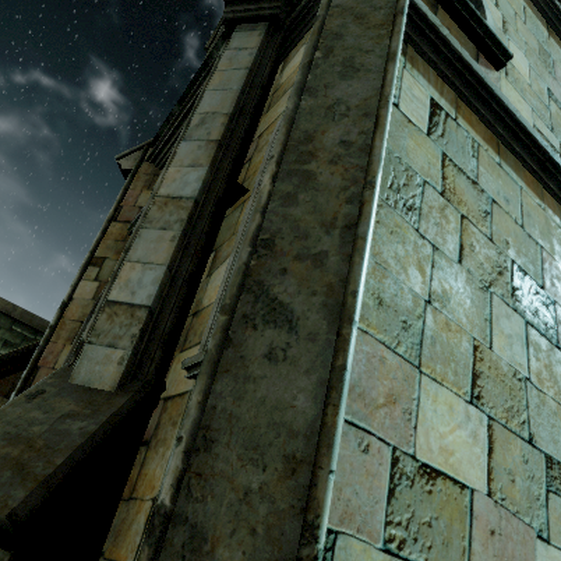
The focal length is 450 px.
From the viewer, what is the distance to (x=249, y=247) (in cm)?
215

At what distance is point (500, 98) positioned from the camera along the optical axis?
4.17 meters

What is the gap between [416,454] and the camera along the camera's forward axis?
219 centimetres

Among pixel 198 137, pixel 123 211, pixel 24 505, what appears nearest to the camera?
pixel 24 505

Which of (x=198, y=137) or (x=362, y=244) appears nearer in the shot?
(x=362, y=244)

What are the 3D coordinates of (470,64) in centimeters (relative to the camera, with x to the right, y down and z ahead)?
(144, -166, 400)

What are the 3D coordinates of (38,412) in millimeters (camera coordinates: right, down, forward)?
(-1821, 989, 3041)

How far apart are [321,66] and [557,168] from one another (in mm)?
2689

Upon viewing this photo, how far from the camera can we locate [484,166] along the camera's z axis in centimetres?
390

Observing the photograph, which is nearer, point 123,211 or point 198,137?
point 198,137

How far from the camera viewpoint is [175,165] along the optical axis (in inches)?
200

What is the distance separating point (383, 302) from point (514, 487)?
51.7 inches

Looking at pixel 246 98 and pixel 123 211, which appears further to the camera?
pixel 123 211

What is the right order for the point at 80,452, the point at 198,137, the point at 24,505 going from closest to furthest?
1. the point at 24,505
2. the point at 80,452
3. the point at 198,137

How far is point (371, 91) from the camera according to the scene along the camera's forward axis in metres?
2.84

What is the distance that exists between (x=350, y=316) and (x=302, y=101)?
1575mm

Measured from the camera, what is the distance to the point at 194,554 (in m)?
1.38

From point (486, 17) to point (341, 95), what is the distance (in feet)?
13.0

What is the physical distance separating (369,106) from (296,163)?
0.58 meters

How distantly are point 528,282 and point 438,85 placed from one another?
165 cm

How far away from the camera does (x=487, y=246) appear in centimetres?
345

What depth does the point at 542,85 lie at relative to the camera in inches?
258

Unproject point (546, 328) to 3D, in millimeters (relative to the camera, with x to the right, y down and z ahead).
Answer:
(1911, 382, 3593)
